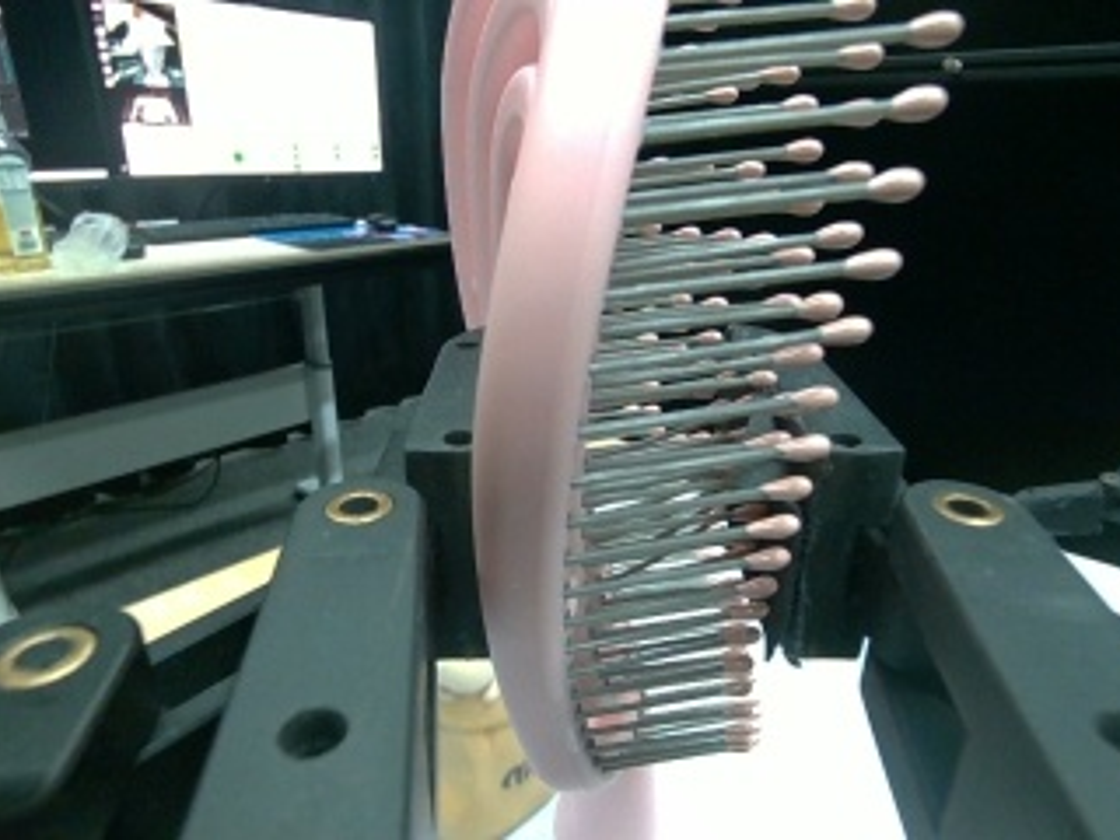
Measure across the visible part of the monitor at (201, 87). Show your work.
True size ≈ 59.6 cm
Edges: (104, 89), (377, 84)
Apparent size = √((377 − 104)² + (89 − 84)²) = 273 px
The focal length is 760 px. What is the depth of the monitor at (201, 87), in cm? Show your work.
Depth = focal length × true size ÷ apparent size = 760 × 59.6 ÷ 273 = 165.9 cm
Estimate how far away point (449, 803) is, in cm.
29.3
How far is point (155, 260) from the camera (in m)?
1.199
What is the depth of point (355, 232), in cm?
155.4
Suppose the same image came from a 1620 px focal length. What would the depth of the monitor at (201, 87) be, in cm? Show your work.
Depth = focal length × true size ÷ apparent size = 1620 × 59.6 ÷ 273 = 353.7 cm
